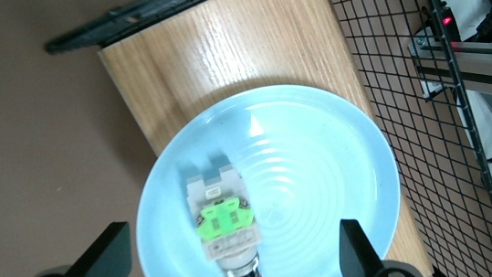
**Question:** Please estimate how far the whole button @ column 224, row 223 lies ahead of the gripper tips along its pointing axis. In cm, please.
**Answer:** Roughly 5.7 centimetres.

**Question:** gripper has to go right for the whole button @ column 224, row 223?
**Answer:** No.

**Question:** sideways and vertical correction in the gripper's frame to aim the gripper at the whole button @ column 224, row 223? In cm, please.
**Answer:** Left 1.2 centimetres and down 2.4 centimetres.

